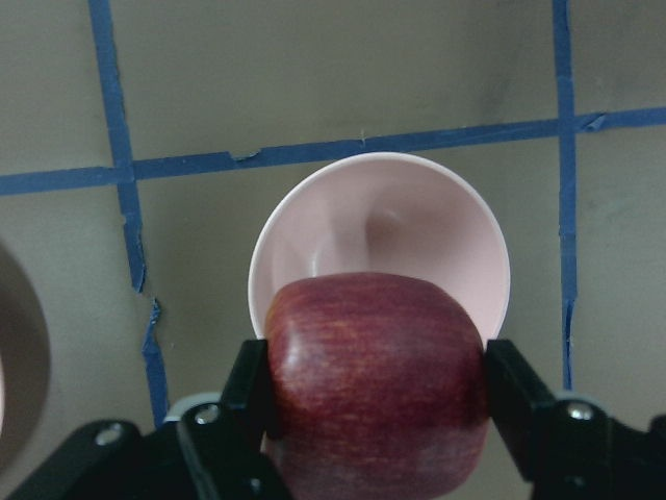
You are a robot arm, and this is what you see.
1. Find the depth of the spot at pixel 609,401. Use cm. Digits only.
30.3
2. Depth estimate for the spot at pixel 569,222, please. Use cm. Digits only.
28.3
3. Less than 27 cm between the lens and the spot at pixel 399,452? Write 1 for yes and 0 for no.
1
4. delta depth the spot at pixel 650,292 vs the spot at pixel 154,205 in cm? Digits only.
4.4
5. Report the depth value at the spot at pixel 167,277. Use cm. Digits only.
25.8
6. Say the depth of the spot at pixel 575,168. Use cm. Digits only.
27.8
